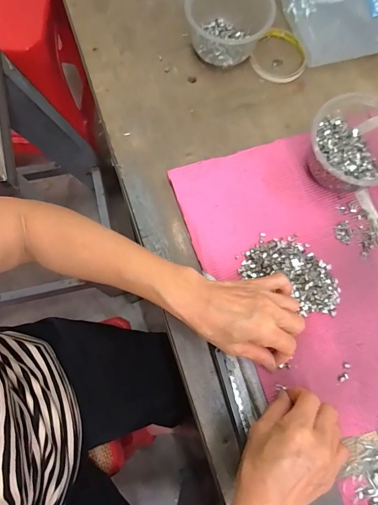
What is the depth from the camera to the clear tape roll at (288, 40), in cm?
47.7
